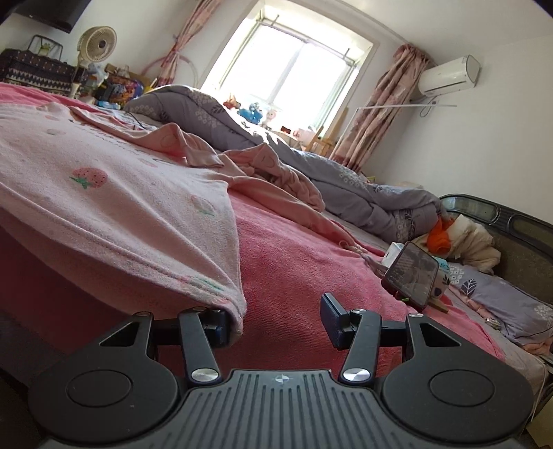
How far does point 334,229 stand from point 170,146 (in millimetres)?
356

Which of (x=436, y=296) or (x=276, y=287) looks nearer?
(x=276, y=287)

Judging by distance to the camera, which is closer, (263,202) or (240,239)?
(240,239)

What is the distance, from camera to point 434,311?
370mm

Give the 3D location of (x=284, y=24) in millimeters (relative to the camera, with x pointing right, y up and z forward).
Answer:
(29, 2874, 2593)

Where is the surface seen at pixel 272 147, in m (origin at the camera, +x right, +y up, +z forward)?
(-0.043, 0.421, 1.147)

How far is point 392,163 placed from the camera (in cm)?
244.9

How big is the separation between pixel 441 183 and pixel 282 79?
239.3cm

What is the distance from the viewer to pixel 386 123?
2.31m

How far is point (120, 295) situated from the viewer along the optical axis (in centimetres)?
9.6

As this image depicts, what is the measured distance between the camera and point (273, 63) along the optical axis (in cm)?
285.9

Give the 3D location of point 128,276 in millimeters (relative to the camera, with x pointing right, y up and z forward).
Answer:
(-65, -16, 96)

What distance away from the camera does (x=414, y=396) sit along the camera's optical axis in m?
0.05

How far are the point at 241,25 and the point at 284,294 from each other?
313.3cm

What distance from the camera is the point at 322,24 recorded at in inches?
90.00

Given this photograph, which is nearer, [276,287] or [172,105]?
[276,287]

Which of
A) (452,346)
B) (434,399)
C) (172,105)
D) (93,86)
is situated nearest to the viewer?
(434,399)

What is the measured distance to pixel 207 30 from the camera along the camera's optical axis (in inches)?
79.78

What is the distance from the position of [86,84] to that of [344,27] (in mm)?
2652

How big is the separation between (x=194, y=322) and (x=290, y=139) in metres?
2.01

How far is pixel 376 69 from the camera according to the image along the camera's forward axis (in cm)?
230.0

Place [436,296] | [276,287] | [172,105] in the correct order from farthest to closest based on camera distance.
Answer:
1. [172,105]
2. [436,296]
3. [276,287]

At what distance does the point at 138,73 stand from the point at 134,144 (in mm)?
2746
